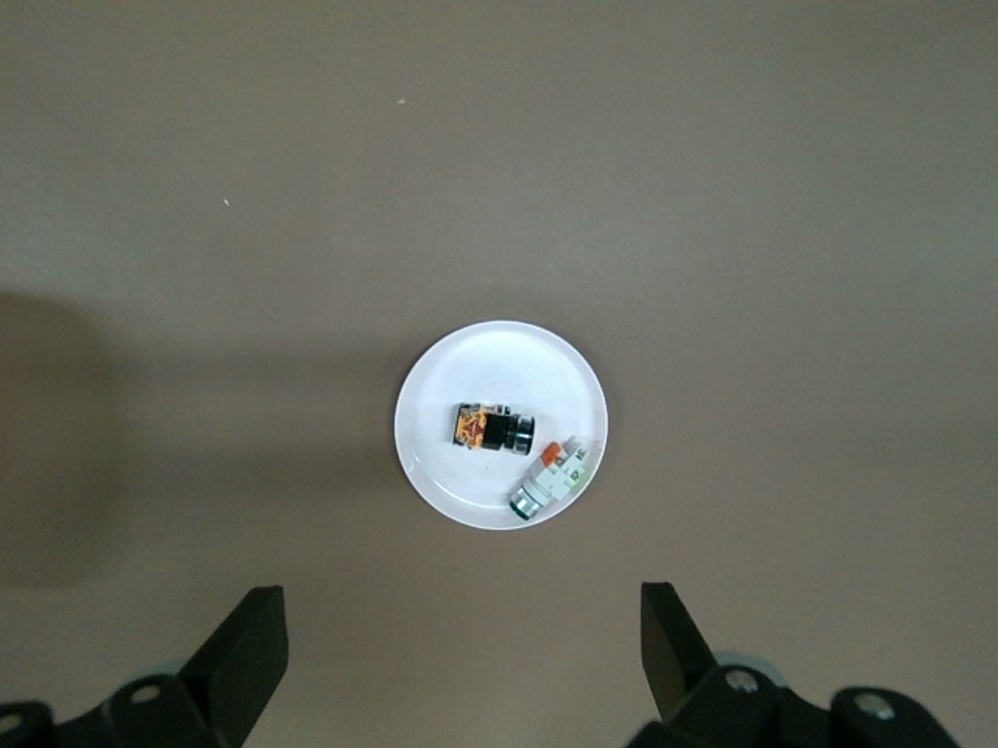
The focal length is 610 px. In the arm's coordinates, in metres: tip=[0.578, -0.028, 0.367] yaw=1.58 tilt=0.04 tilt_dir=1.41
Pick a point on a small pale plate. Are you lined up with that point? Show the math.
Small pale plate: pixel (487, 365)
Spot straight below the gripper: (468, 393)
Gap right in the image ≈ 0.017 m
Gap up in the image ≈ 0.024 m
Image right, in the arm's axes = (cos(yaw), sin(yaw)) = (cos(1.58), sin(1.58)) = (-0.009, 1.000)
Image up, in the arm's axes = (-sin(yaw), cos(yaw)) = (-1.000, -0.009)
Move = gap right × image right + gap up × image up = 0.017 × (-0.009, 1.000) + 0.024 × (-1.000, -0.009) = (-0.024, 0.017) m
New position = tip + move = (0.578, -0.028) + (-0.024, 0.017) = (0.554, -0.011) m
Length of the move = √((-0.024)² + 0.017²) = 0.029 m
Lined up (within 0.02 m)? 0.029 ≥ 0.02, so no
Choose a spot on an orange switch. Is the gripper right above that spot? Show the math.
Orange switch: pixel (491, 429)
Spot straight below the gripper: (468, 393)
Gap right in the image ≈ 0.020 m
Gap up in the image ≈ -0.027 m
Image right, in the arm's axes = (cos(yaw), sin(yaw)) = (cos(1.58), sin(1.58)) = (-0.009, 1.000)
Image up, in the arm's axes = (-sin(yaw), cos(yaw)) = (-1.000, -0.009)
Move = gap right × image right + gap up × image up = 0.020 × (-0.009, 1.000) + (-0.027) × (-1.000, -0.009) = (0.027, 0.020) m
New position = tip + move = (0.578, -0.028) + (0.027, 0.020) = (0.605, -0.008) m
Length of the move = √(0.027² + 0.020²) = 0.034 m
Lined up (within 0.02 m)? 0.034 ≥ 0.02, so no
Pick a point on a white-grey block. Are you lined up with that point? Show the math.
White-grey block: pixel (552, 476)
Spot straight below the gripper: (468, 393)
Gap right in the image ≈ 0.070 m
Gap up in the image ≈ -0.068 m
Image right, in the arm's axes = (cos(yaw), sin(yaw)) = (cos(1.58), sin(1.58)) = (-0.009, 1.000)
Image up, in the arm's axes = (-sin(yaw), cos(yaw)) = (-1.000, -0.009)
Move = gap right × image right + gap up × image up = 0.070 × (-0.009, 1.000) + (-0.068) × (-1.000, -0.009) = (0.067, 0.071) m
New position = tip + move = (0.578, -0.028) + (0.067, 0.071) = (0.645, 0.043) m
Length of the move = √(0.067² + 0.071²) = 0.098 m
Lined up (within 0.02 m)? 0.098 ≥ 0.02, so no
